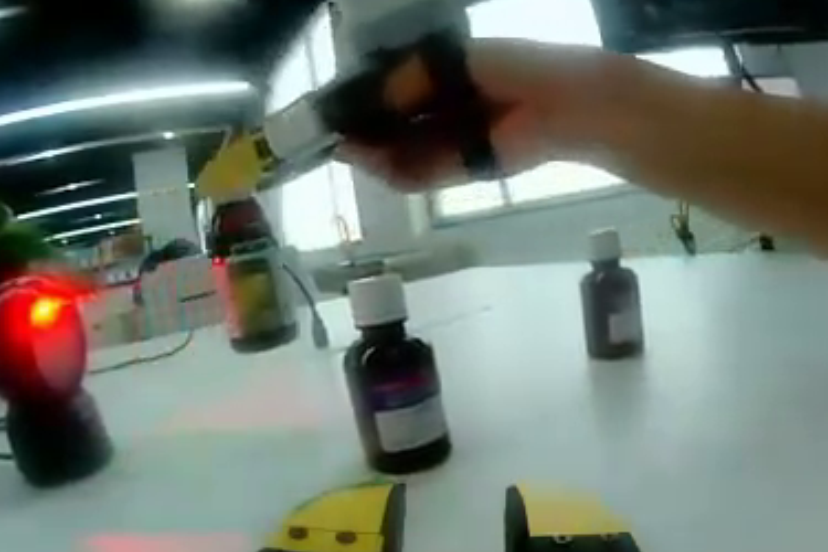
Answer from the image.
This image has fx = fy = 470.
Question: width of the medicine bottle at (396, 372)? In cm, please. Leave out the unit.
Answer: 4.5

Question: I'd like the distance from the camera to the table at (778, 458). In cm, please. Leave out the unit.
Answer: 15.9

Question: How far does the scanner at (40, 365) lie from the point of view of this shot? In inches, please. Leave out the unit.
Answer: 8.7

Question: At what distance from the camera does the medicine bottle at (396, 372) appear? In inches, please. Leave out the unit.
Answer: 8.7

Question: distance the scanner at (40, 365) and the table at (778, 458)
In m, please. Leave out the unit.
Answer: 0.415

